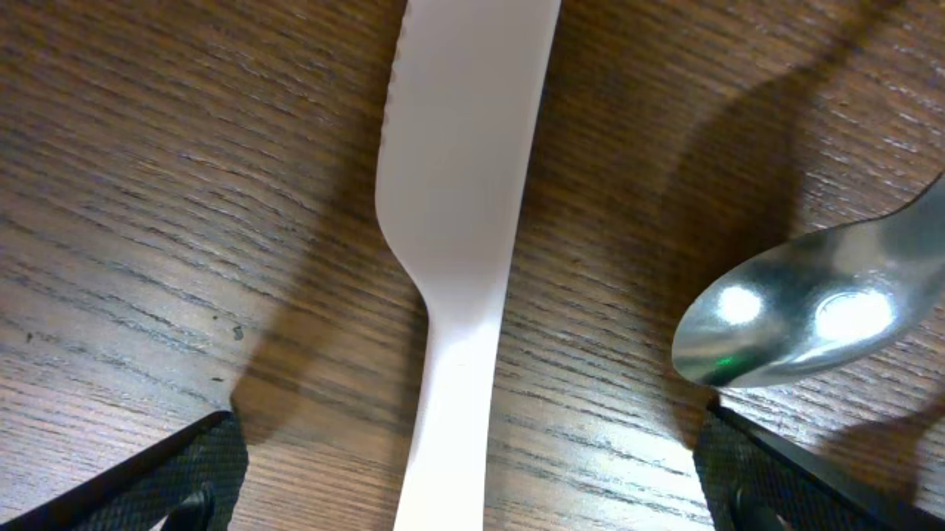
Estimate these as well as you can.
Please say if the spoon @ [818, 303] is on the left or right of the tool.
right

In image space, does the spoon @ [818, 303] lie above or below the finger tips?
above

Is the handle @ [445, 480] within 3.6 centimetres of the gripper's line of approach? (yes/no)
yes

